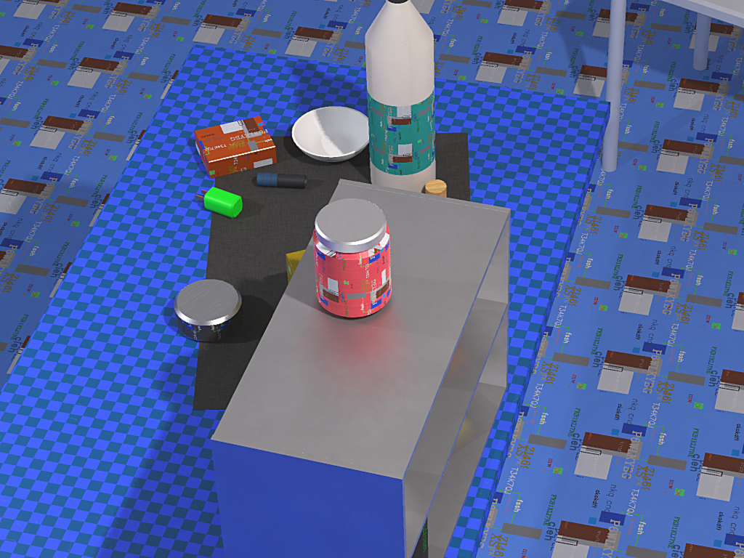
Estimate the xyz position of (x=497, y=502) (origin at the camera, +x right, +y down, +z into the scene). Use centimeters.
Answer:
(20.5, 36.6, 346.2)

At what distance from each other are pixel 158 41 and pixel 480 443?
215.0 cm

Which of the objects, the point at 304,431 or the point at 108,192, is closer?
the point at 304,431

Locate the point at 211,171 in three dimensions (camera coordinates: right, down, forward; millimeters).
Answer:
(-217, -145, 2867)

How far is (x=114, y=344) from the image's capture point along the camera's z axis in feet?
8.67

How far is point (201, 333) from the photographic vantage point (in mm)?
2625

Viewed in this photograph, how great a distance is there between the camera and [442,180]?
2.86 m

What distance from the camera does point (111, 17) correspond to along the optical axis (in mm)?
4508

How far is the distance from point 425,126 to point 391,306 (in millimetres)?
558

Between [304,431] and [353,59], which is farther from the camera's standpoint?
[353,59]

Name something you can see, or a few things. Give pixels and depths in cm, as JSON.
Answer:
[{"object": "jar", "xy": [352, 258], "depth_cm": 218.6}, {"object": "bowl", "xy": [331, 133], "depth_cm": 293.4}]

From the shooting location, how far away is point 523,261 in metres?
2.73

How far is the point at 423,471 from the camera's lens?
227.1 centimetres

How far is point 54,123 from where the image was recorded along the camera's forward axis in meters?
4.25

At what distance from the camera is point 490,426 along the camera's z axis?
250.8cm

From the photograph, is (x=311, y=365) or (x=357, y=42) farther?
(x=357, y=42)

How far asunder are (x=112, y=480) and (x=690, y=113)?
2046 mm

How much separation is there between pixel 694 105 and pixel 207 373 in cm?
188.7
